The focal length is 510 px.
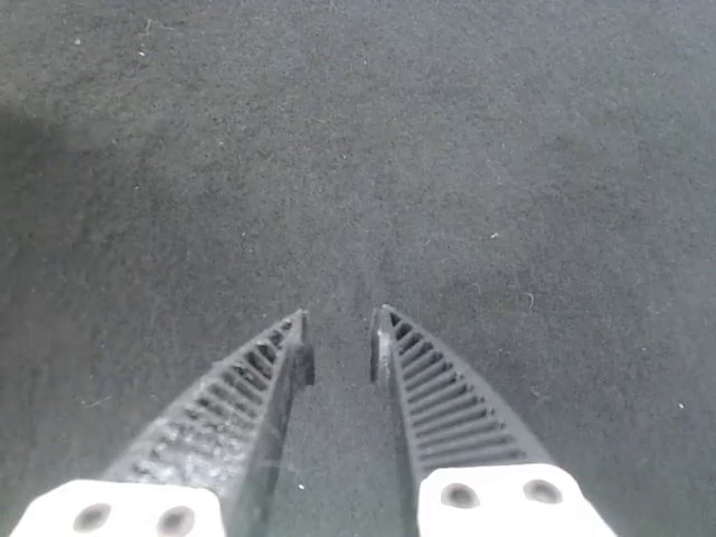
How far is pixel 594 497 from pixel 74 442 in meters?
0.162

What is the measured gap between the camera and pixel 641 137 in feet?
0.639

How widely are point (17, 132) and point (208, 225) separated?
0.088 m

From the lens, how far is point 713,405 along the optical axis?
0.533 feet

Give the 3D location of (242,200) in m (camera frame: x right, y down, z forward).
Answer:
(-0.040, -0.023, 0.189)

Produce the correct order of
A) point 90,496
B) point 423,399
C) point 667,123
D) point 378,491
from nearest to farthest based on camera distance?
point 90,496 → point 423,399 → point 378,491 → point 667,123

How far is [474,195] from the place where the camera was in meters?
0.188

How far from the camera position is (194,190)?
0.624 ft

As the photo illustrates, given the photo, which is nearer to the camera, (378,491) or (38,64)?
(378,491)

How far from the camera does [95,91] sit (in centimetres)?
20.5

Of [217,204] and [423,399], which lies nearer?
[423,399]

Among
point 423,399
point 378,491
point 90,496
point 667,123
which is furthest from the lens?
point 667,123

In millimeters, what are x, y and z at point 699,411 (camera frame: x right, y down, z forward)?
(111, 48, 162)

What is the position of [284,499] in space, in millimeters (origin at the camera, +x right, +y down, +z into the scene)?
(-20, 73, 156)

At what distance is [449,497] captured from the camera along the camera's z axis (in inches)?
3.12

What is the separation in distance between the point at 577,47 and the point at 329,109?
0.344 ft

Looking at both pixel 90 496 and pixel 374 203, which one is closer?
pixel 90 496

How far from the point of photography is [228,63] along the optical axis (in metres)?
0.209

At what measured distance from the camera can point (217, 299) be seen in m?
0.176

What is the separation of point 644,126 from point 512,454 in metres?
0.161

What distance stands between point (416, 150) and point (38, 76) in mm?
157

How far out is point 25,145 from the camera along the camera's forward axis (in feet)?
0.647

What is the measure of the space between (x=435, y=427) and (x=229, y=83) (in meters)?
0.165
